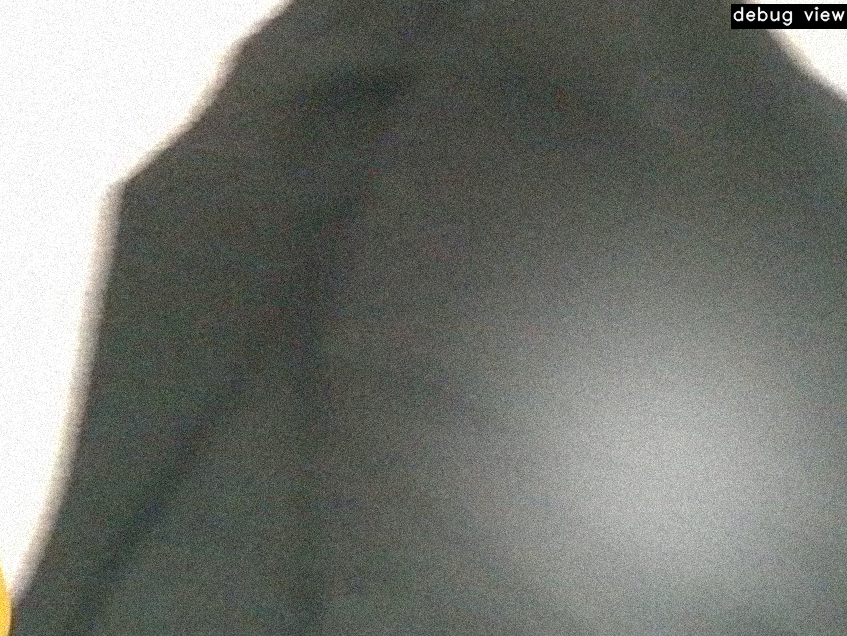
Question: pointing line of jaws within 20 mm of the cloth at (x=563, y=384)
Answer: no

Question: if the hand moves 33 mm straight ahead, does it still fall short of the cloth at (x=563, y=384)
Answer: yes

